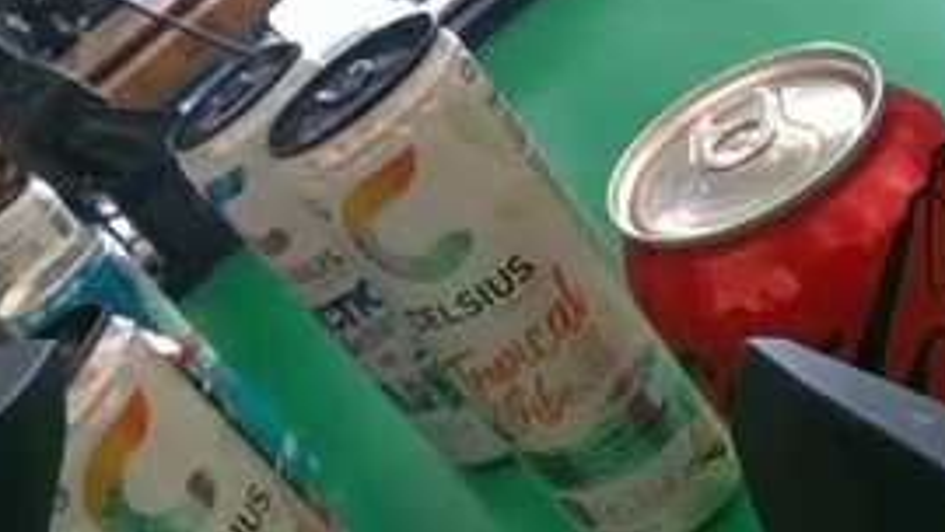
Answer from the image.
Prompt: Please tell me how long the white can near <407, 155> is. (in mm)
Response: About 168mm, I think.

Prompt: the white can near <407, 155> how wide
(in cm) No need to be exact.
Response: Probably around 5cm.

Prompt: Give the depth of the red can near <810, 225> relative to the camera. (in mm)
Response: The camera is 196mm from the red can near <810, 225>.

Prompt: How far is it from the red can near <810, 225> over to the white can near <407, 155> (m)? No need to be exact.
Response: Straight line: 0.11m.

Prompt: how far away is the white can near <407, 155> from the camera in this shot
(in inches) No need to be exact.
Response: 11in or so.

